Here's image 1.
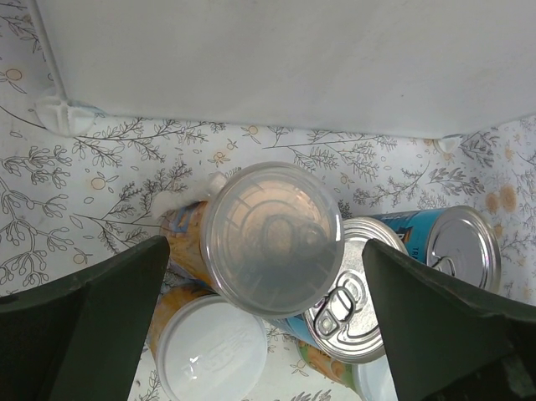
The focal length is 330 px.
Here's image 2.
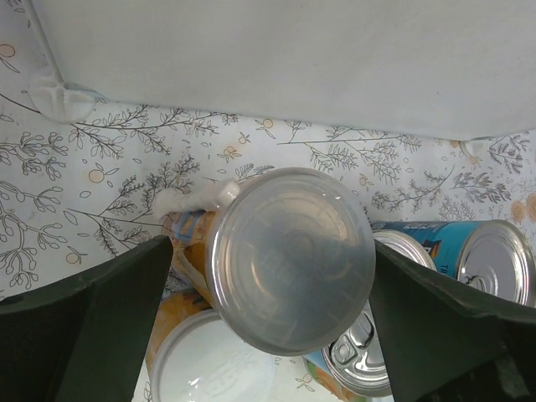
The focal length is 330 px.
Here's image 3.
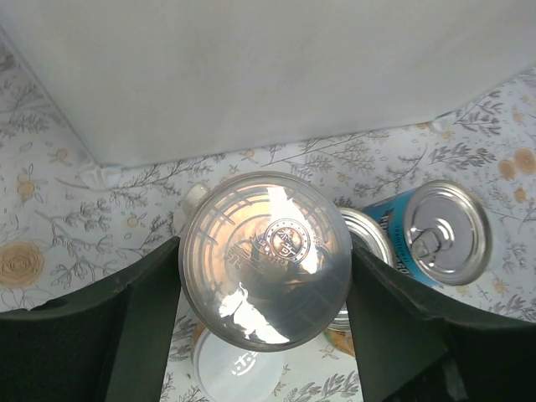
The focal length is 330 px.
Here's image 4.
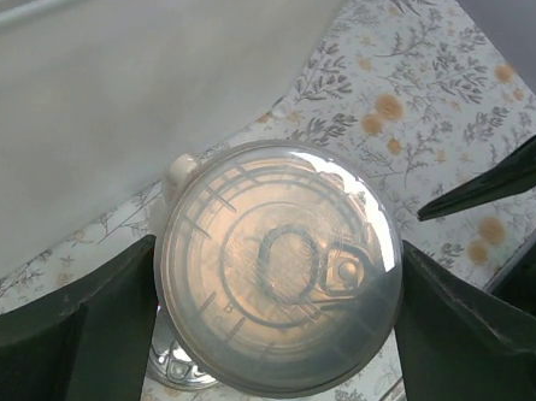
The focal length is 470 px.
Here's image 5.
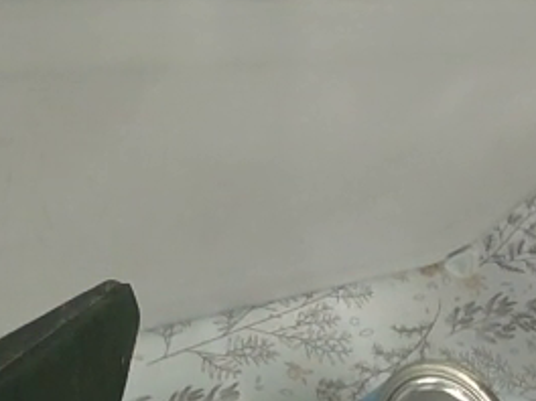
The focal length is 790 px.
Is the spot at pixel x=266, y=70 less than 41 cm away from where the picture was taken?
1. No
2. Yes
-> 2.
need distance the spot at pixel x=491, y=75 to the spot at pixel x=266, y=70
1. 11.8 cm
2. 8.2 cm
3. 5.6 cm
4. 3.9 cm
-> 1.
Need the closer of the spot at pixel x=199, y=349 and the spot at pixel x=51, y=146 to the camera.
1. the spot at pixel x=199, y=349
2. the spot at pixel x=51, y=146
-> 2.
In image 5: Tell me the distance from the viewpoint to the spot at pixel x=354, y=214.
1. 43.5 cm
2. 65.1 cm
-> 1.
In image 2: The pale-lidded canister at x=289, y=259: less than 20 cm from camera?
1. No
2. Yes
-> 2.
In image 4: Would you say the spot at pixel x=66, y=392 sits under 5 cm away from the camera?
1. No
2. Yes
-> 1.
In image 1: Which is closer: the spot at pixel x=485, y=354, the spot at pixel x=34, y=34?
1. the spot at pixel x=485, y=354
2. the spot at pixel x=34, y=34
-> 1.
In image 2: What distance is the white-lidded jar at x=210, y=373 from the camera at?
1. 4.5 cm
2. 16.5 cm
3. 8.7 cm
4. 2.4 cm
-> 2.
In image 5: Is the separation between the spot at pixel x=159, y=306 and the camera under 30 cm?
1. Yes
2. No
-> 2.
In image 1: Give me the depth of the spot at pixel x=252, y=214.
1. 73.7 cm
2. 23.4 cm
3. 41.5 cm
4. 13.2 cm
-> 4.
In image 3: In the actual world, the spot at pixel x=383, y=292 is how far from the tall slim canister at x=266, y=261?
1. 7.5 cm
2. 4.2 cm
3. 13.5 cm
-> 2.
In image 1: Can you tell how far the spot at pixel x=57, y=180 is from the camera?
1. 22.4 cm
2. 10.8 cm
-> 1.
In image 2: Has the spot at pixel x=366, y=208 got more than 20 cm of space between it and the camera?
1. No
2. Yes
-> 2.
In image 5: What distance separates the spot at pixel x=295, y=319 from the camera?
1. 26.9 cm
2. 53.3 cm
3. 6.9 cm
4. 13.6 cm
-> 2.
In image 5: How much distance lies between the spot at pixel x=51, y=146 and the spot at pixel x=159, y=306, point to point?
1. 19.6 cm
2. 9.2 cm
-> 1.
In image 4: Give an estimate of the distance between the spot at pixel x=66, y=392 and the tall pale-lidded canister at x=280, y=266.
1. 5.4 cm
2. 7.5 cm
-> 1.
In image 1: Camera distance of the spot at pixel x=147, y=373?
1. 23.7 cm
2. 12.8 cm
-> 1.
